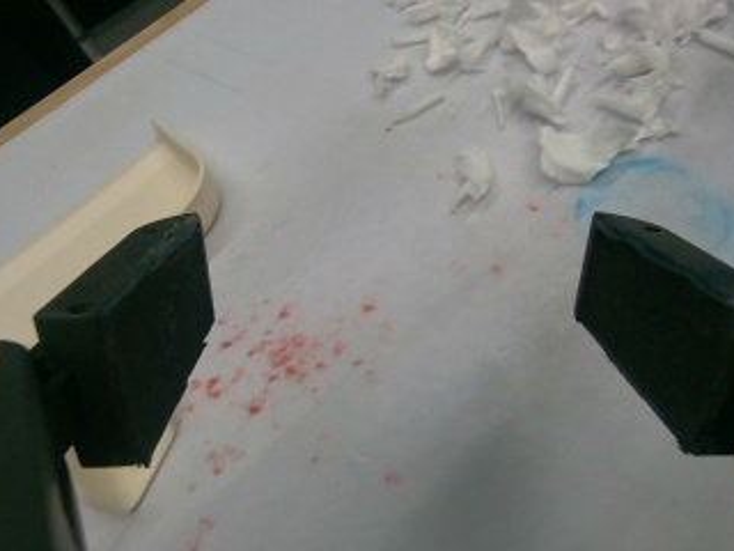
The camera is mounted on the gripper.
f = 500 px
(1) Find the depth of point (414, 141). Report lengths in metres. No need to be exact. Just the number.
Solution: 0.22
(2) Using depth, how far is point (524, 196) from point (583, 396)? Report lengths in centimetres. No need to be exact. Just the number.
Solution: 8
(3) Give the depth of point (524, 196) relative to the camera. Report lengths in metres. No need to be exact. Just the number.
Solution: 0.18
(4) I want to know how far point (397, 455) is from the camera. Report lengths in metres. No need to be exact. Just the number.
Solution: 0.14
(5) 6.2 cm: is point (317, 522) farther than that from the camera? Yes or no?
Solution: Yes.
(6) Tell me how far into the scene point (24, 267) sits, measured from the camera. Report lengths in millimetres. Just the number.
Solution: 253
